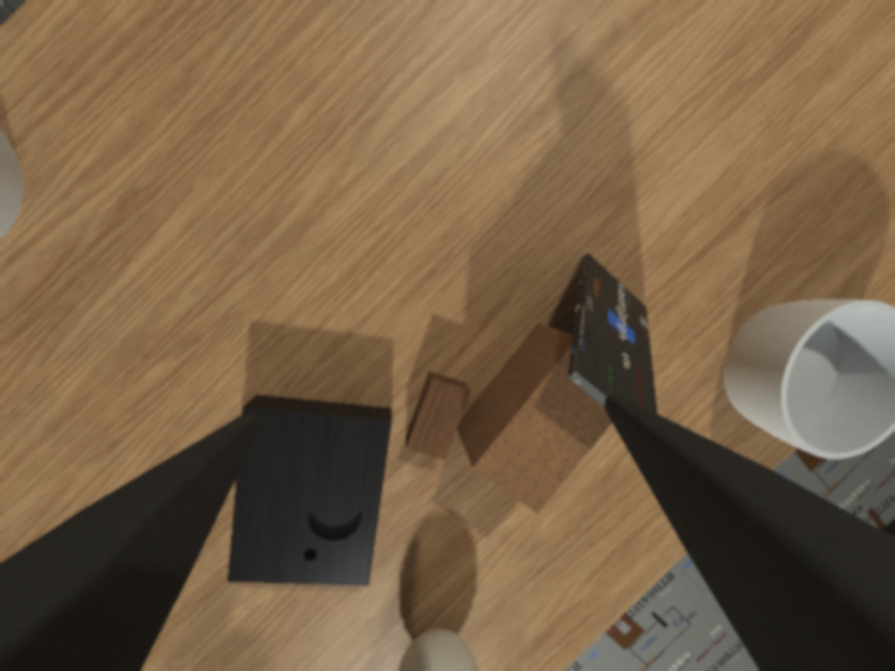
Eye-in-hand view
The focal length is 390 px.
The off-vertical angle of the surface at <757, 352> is 5 degrees.
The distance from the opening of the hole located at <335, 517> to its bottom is 0.4 cm.
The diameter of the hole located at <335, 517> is 3.3 cm.
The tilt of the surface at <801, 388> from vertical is 90 degrees.
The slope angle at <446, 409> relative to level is 0 degrees.
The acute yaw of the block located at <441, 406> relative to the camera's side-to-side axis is 70 degrees.
